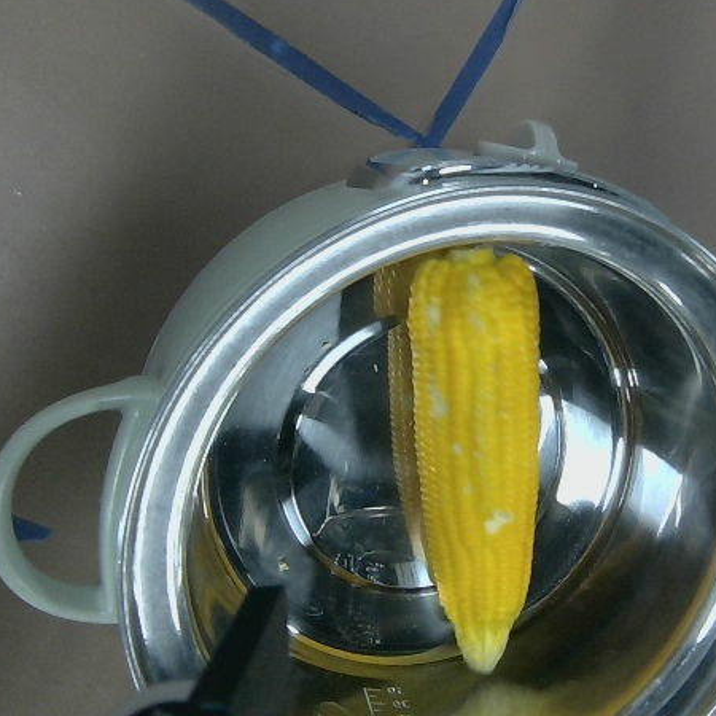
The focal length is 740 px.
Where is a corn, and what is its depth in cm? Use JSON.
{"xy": [471, 317], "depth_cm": 26.9}
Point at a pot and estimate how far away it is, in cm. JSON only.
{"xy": [249, 473], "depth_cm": 30.3}
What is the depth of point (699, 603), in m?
0.296
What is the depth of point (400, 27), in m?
0.331
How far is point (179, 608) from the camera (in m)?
0.217
